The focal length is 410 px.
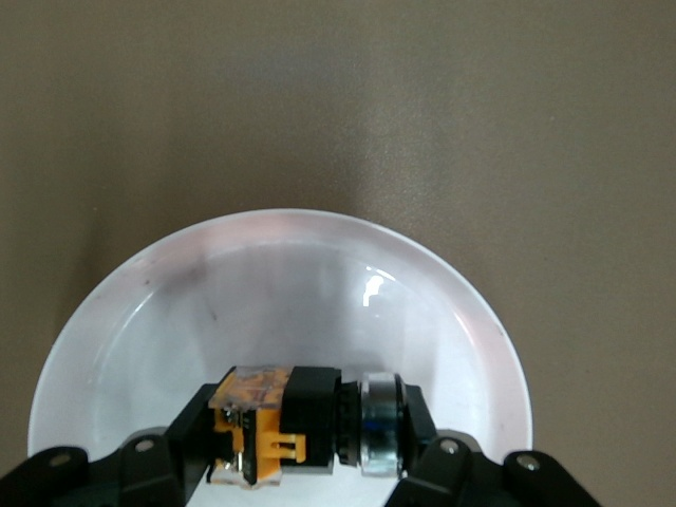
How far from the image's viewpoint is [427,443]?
117 mm

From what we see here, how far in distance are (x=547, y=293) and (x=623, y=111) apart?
80 millimetres

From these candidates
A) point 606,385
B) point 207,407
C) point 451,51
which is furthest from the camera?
point 606,385

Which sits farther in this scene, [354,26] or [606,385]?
[606,385]

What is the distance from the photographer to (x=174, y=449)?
0.382 ft

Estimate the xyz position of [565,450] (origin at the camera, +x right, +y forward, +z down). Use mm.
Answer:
(102, 183, 88)

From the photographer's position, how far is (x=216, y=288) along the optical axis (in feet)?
0.517

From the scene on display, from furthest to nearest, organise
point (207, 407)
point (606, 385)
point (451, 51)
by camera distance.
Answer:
point (606, 385) → point (451, 51) → point (207, 407)

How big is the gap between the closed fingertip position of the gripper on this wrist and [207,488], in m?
0.059

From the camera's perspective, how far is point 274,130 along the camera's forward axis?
6.13 inches

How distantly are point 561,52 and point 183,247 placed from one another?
6.43 inches

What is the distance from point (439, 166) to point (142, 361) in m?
0.140

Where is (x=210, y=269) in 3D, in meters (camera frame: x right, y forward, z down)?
(-0.049, 0.155, 0.006)

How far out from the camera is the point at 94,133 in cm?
15.1

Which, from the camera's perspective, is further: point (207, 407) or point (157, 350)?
point (157, 350)

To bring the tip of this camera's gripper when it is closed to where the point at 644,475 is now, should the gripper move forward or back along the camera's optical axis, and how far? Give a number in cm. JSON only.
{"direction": "forward", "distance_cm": 2.4}

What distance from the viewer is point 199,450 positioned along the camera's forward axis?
0.128 m

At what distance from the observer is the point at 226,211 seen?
159 millimetres

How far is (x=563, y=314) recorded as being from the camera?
17.4 cm

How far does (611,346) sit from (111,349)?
207 mm

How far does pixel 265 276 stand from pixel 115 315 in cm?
5.7

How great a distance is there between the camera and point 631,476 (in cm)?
18.7

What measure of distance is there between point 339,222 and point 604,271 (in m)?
0.117

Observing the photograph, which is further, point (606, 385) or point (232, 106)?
point (606, 385)

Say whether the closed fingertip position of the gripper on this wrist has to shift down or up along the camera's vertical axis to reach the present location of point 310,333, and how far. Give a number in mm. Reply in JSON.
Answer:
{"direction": "up", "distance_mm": 29}

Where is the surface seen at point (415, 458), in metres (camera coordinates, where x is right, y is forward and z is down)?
(0.022, 0.121, 0.060)

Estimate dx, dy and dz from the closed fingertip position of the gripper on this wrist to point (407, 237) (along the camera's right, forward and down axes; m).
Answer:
(0.038, 0.002, -0.067)
